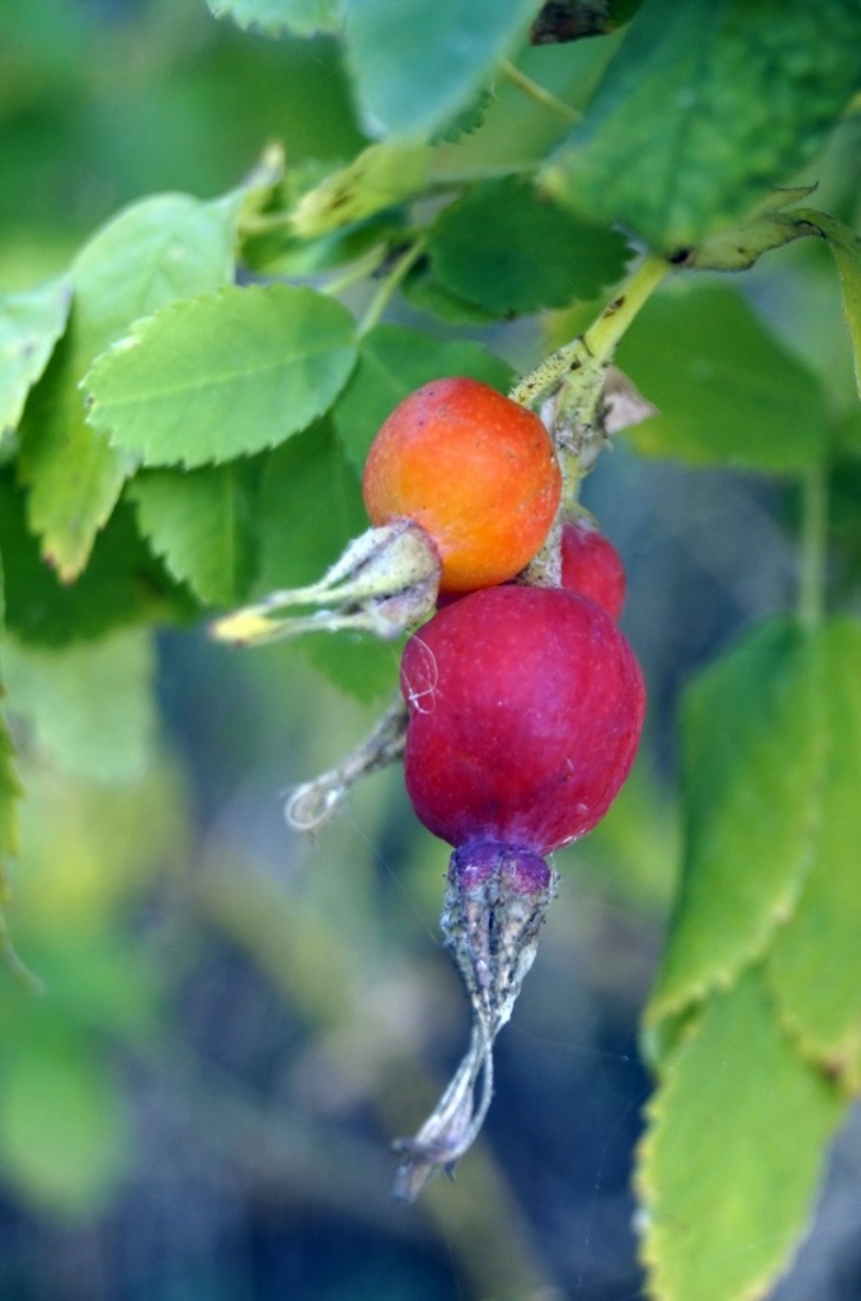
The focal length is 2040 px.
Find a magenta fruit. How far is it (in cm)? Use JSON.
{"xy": [508, 799], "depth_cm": 10.4}
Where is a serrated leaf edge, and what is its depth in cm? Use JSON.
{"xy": [138, 338], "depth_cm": 12.3}
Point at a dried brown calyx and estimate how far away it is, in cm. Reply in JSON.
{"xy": [493, 990], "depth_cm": 10.7}
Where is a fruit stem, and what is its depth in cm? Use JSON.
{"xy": [585, 379], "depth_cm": 11.2}
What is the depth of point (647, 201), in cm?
10.1
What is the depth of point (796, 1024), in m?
0.167
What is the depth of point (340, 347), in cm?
13.2
